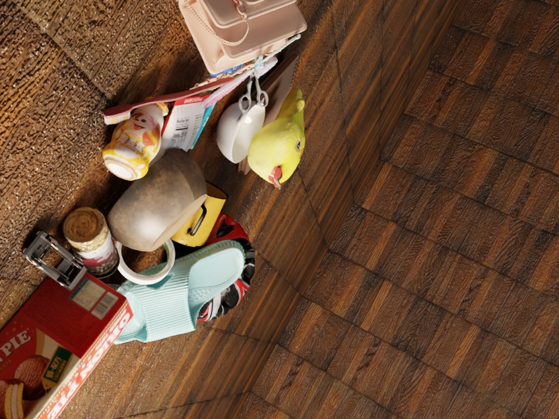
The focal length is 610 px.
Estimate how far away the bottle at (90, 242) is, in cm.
81.4
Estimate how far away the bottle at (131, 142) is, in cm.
78.2
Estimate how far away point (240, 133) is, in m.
1.048
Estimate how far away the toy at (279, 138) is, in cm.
109.5
